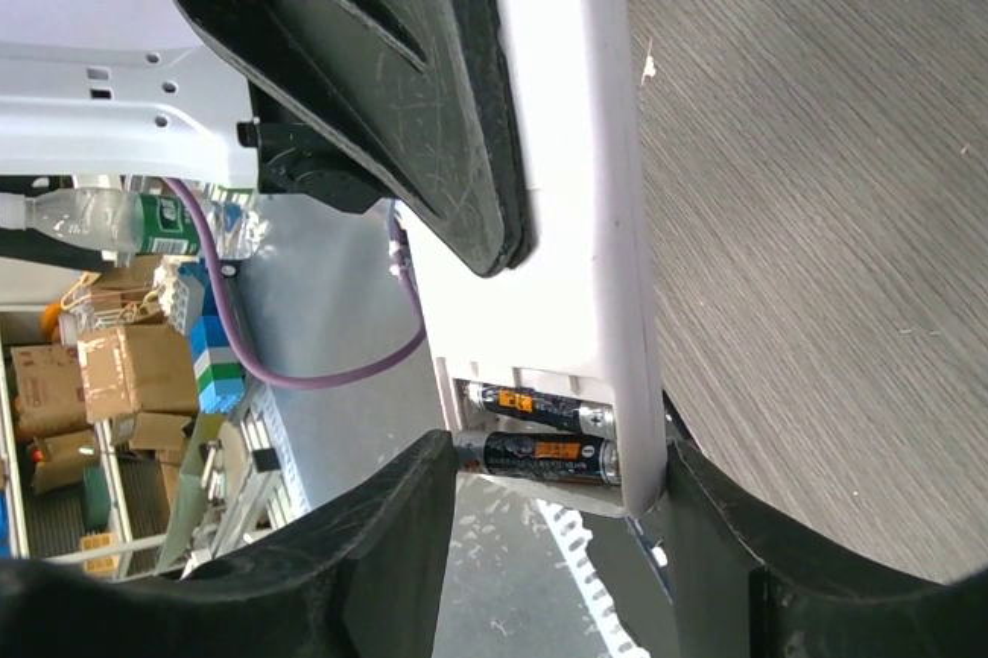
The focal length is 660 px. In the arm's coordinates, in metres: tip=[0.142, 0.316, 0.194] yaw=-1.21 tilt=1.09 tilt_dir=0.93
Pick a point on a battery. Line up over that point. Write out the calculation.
Battery: pixel (575, 417)
Spot straight below the gripper: (558, 441)
Offset right in the image: about 0.018 m
Offset up in the image: about 0.008 m
Image right, in the arm's axes = (cos(yaw), sin(yaw)) = (cos(-1.21), sin(-1.21)) = (0.353, -0.936)
Image up, in the arm's axes = (-sin(yaw), cos(yaw)) = (0.936, 0.353)
Move = offset right * image right + offset up * image up = 0.018 * (0.353, -0.936) + 0.008 * (0.936, 0.353) = (0.014, -0.014) m
Target = tip + move = (0.142, 0.316) + (0.014, -0.014) = (0.156, 0.302) m
Distance to move = sqrt(0.014^2 + (-0.014)^2) = 0.01980 m
Already lined up (within 0.02 m)? 0.01980 < 0.02, so yes
